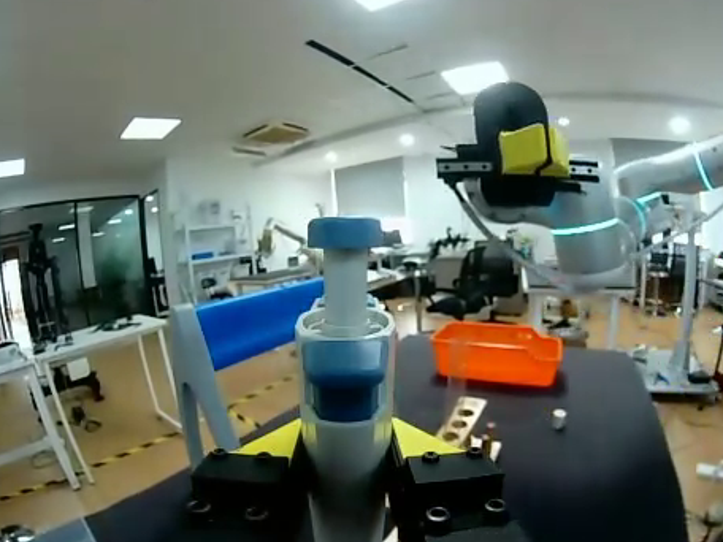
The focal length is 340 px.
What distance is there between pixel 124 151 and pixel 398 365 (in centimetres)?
464.0

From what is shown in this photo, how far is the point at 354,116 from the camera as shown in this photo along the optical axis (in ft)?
13.21

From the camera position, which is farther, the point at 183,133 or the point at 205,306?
the point at 183,133

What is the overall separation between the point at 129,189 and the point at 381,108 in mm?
4436

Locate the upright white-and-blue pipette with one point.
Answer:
[344, 520]

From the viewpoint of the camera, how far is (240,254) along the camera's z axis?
4.95m

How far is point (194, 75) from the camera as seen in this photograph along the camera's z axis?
227.8cm

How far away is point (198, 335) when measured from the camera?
0.969 ft

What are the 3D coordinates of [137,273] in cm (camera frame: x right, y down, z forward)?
(-389.0, -2.4, 493.6)

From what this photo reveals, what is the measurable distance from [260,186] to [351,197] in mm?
1776

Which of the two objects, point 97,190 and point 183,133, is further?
point 97,190

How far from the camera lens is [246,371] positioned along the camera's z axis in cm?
276.3

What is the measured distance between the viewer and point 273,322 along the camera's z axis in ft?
1.23

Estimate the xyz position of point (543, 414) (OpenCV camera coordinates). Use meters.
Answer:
(0.330, 0.250, 0.502)

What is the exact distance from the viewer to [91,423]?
1.65 meters

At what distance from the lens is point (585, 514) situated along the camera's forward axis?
251mm

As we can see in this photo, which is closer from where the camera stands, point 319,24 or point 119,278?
point 319,24

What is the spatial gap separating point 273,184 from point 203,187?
142.1 cm
